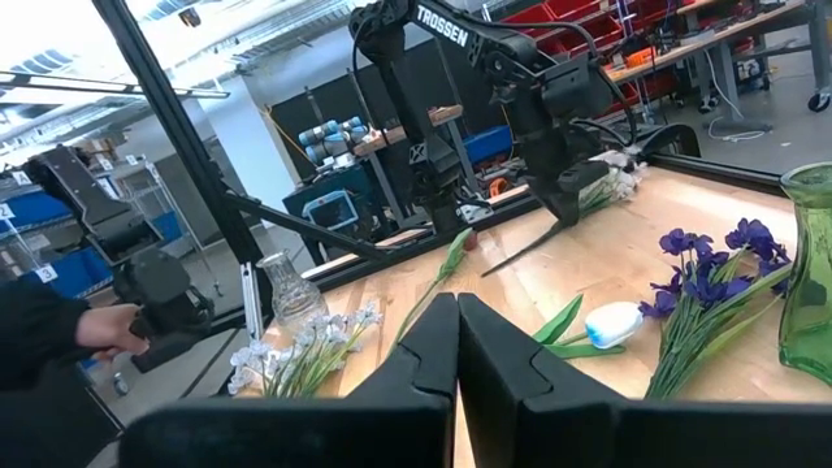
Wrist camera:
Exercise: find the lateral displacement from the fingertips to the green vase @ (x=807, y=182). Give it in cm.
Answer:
20.7 cm right.
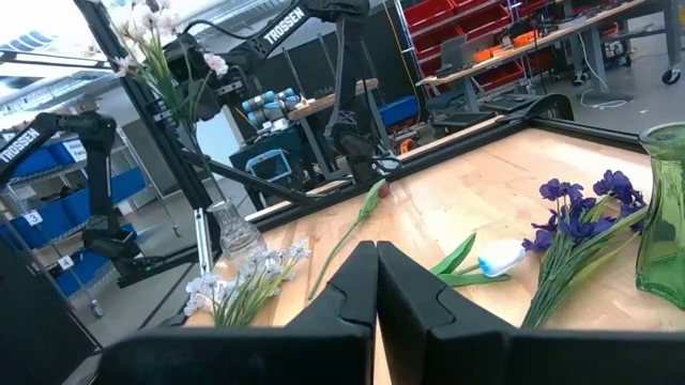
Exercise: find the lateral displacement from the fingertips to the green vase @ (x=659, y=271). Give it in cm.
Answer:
22.6 cm right.
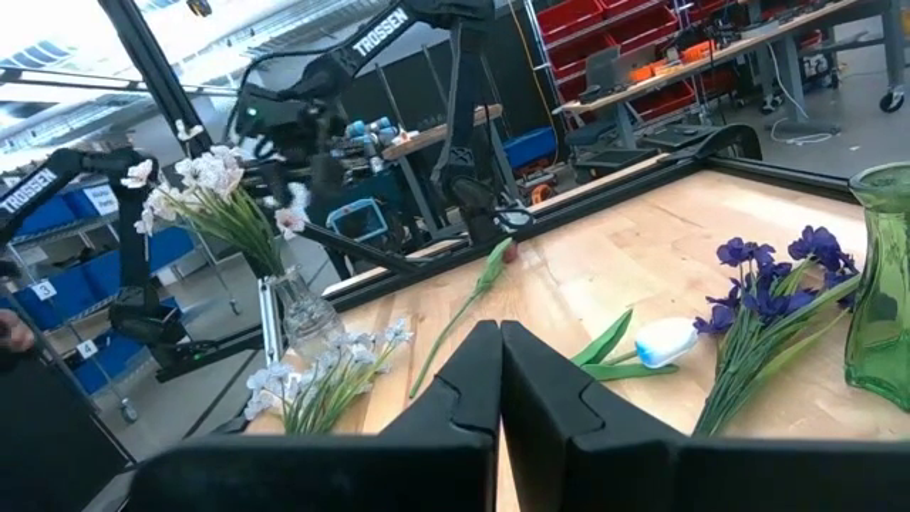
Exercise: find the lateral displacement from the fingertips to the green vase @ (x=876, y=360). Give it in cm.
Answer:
22.6 cm right.
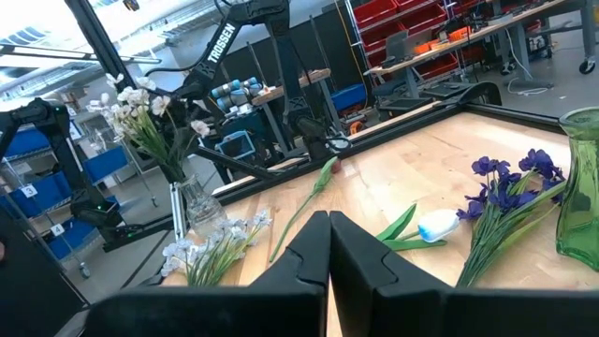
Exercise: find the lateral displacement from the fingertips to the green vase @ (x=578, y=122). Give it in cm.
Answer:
20.3 cm right.
